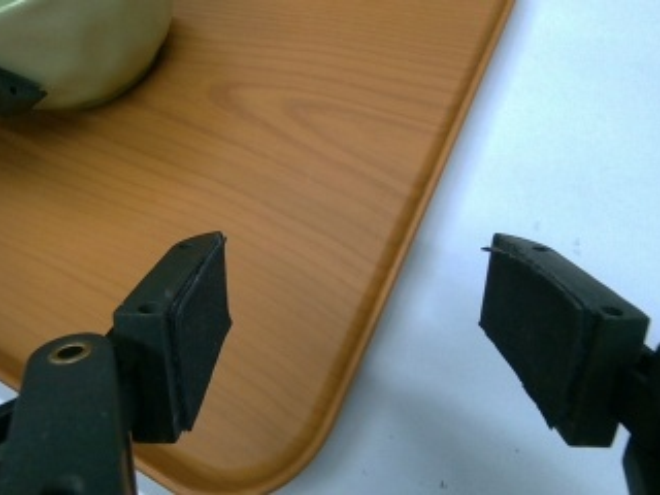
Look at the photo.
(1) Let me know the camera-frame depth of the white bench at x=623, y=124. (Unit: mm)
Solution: Roughly 172 millimeters from the viewpoint.
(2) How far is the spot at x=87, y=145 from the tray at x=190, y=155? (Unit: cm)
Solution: It's about 5.2 centimeters.
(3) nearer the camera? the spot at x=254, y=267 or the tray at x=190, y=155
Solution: The spot at x=254, y=267 is in front.
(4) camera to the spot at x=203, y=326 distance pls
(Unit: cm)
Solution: Around 8.3 centimeters.
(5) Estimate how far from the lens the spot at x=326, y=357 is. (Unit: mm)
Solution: Close to 143 millimeters.
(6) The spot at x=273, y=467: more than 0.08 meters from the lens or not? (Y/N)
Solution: Y
